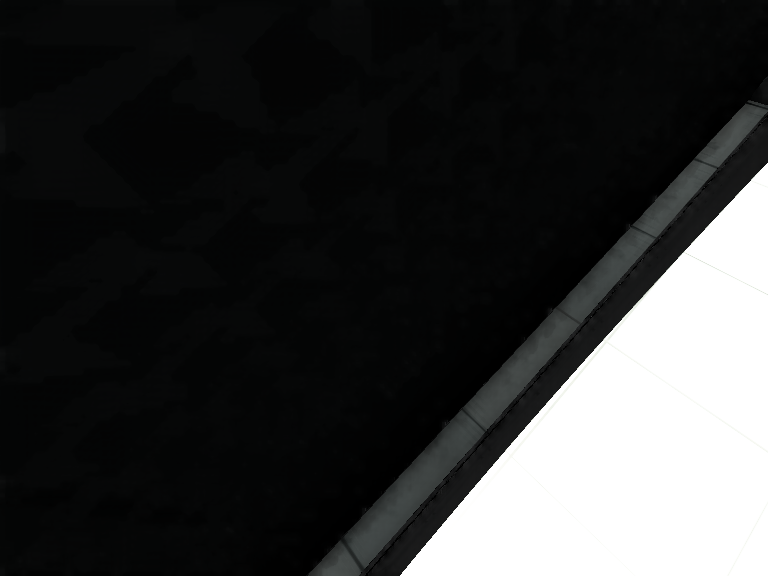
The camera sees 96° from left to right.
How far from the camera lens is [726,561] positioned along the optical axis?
53.3 centimetres

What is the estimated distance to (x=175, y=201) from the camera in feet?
0.22

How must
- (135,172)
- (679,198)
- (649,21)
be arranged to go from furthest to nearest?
1. (679,198)
2. (649,21)
3. (135,172)

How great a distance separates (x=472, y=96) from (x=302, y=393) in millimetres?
138

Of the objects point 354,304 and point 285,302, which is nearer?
point 285,302

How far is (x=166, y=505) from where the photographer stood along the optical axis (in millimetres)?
136

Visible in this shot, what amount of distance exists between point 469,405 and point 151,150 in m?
0.72

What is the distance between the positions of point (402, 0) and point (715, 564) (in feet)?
2.77

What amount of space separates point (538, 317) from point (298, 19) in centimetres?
69.1

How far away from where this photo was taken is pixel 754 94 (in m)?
1.03

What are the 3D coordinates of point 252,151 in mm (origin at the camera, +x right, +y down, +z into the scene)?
(-28, -29, 73)

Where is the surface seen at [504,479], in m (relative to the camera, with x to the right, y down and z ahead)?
(0.219, 0.349, 0.626)

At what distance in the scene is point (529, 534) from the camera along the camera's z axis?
58.1cm

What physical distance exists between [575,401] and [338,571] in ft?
1.75

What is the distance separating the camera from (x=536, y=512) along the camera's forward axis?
59.5cm

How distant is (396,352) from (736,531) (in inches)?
28.98

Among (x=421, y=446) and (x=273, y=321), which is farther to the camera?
(x=421, y=446)

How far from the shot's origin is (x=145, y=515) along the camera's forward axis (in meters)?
0.13

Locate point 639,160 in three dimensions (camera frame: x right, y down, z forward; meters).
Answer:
(0.295, -0.147, 0.396)

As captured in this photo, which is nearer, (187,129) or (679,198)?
(187,129)

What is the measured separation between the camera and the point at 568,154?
0.21m

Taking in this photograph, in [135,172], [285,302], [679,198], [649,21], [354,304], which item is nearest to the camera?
[135,172]

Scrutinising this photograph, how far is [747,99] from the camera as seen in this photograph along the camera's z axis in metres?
1.02
